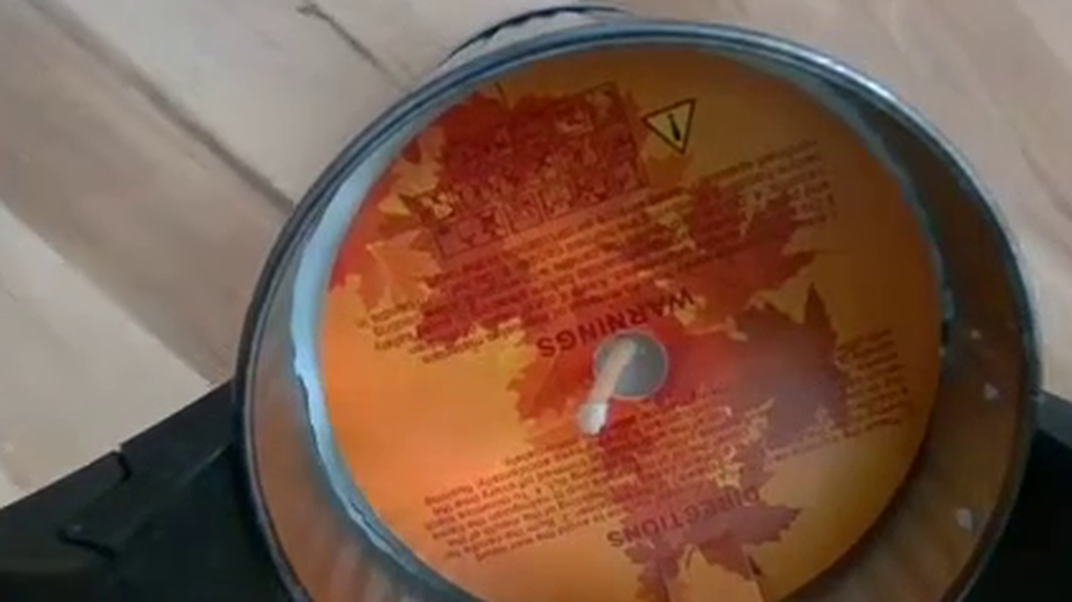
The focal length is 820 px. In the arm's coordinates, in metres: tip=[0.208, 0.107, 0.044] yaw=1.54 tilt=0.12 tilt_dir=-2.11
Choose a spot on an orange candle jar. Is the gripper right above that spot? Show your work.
Orange candle jar: pixel (635, 347)
Where the gripper would land: (630, 373)
Offset right in the image ~ 0.001 m
Offset up in the image ~ 0.012 m
Image right, in the arm's axes = (cos(yaw), sin(yaw)) = (cos(1.54), sin(1.54)) = (0.031, 1.000)
Image up, in the arm's axes = (-sin(yaw), cos(yaw)) = (-1.000, 0.031)
Move = offset right * image right + offset up * image up = 0.001 * (0.031, 1.000) + 0.012 * (-1.000, 0.031) = (-0.012, 0.001) m
New position = tip + move = (0.208, 0.107) + (-0.012, 0.001) = (0.196, 0.108) m
Distance to move = sqrt((-0.012)**2 + 0.001**2) = 0.012 m
Lined up (within 0.02 m)? 0.012 < 0.02, so yes
